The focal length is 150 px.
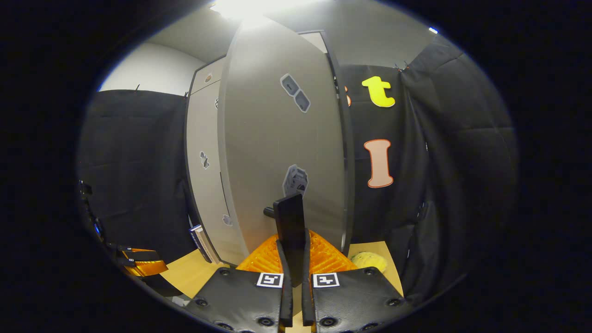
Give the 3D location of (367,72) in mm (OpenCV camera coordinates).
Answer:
(489, -757, 739)

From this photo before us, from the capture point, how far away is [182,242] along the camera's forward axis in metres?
0.569

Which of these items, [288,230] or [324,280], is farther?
[288,230]

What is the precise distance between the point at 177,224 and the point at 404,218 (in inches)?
52.45

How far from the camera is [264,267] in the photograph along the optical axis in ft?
0.260

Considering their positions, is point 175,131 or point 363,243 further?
point 363,243

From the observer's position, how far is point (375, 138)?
761mm

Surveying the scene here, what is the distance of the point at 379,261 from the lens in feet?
1.466

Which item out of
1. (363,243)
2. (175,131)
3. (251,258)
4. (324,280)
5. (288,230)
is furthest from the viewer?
(363,243)

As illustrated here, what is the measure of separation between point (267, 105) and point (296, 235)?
5.90 inches

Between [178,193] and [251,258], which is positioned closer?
[251,258]

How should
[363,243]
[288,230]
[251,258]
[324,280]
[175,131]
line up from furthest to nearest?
[363,243] → [175,131] → [288,230] → [251,258] → [324,280]

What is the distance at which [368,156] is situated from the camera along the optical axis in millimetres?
773

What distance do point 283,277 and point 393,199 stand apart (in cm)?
92.0

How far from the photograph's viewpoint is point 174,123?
1.953 feet

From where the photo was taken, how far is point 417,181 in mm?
679

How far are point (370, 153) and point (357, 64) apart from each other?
745 millimetres

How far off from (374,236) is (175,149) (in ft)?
4.347

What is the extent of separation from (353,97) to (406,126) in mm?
391

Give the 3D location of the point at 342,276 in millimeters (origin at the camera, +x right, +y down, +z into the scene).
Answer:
(26, 67, 62)

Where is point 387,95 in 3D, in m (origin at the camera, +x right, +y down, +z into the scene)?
(0.587, -0.549, 0.724)

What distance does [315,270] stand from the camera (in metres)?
0.075

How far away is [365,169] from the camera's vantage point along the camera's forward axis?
2.563ft
